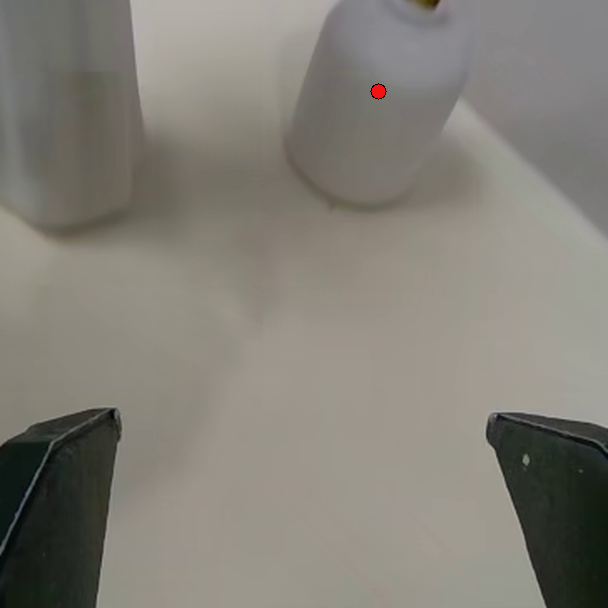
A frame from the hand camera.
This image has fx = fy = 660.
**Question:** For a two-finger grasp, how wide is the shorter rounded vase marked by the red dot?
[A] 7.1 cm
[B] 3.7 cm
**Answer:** [A] 7.1 cm

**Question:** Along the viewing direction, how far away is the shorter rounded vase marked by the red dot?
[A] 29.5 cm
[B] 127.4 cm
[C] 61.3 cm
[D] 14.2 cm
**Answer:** [A] 29.5 cm

